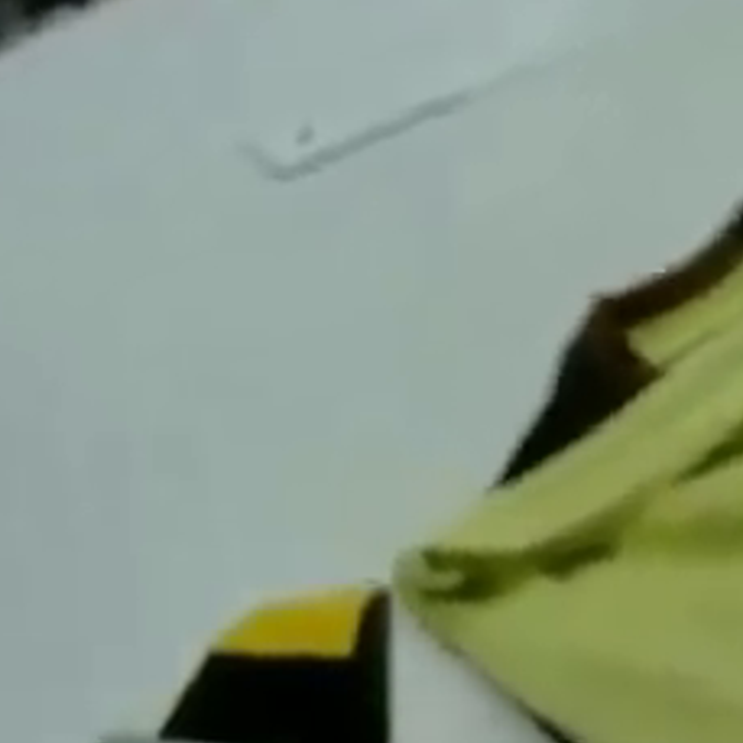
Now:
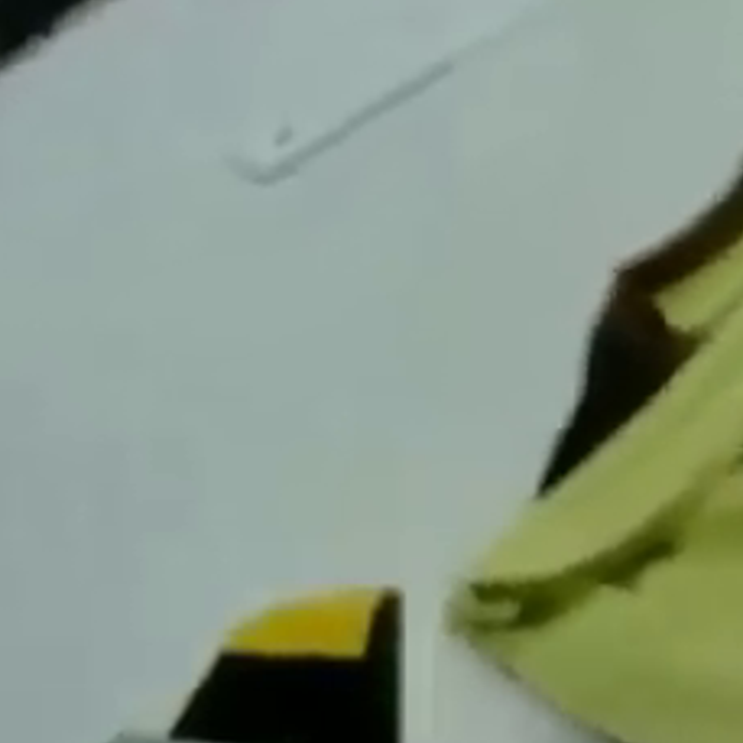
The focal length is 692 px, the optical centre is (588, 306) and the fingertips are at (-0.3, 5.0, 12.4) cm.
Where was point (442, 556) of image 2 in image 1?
[401, 533]
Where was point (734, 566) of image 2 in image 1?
[663, 574]
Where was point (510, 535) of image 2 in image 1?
[465, 518]
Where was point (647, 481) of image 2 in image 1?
[594, 487]
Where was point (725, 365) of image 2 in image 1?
[683, 393]
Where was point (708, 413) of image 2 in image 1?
[661, 434]
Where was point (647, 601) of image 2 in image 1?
[579, 596]
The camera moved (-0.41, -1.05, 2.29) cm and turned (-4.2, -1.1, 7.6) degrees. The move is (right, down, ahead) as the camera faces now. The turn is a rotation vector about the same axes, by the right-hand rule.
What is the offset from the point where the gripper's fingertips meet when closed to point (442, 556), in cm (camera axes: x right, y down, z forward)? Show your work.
Same point in image 1: (401, 533)
Lens distortion: large, but it mostly cancels out here
With the camera's turn undone = (401, 533) rotated by (4.2, 1.1, -7.6) degrees = (447, 498)
Parallax in y = 498 - 556 = -58 px
Pixels from centre = 498 - 306 = 192 px
Depth = (focal length * move down - pixels from centre * move ahead) / parallax = (692 * (-1.05) - 192 * 2.29) / (-58) = (-726.6 - 439.68) / (-58) = -1166.28 / (-58) = 20.1 cm
Right of the camera: about -4.5 cm
Down from the camera: about 7.8 cm
Offset = (right, down, depth) - fingertips = (-4.5, 7.8, 20.1) - (-0.3, 5.0, 12.4) = (-4.2, 2.8, 7.7) cm
Would the fingertips close on that exact spot? no
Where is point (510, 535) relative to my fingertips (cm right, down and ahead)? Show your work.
Same point in image 1: (465, 518)
Lens distortion: small
With the camera's turn undone = (465, 518) rotated by (4.2, 1.1, -7.6) degrees = (506, 476)
Parallax in y = 476 - 535 = -59 px
Pixels from centre = 476 - 306 = 170 px
Depth = (focal length * move down - pixels from centre * move ahead) / parallax = (692 * (-1.05) - 170 * 2.29) / (-59) = (-726.6 - 389.3) / (-59) = -1115.9 / (-59) = 18.9 cm
Right of the camera: about -2.2 cm
Down from the camera: about 6.6 cm
Offset = (right, down, depth) - fingertips = (-2.2, 6.6, 18.9) - (-0.3, 5.0, 12.4) = (-1.9, 1.6, 6.5) cm
Would the fingertips close on that exact spot? no
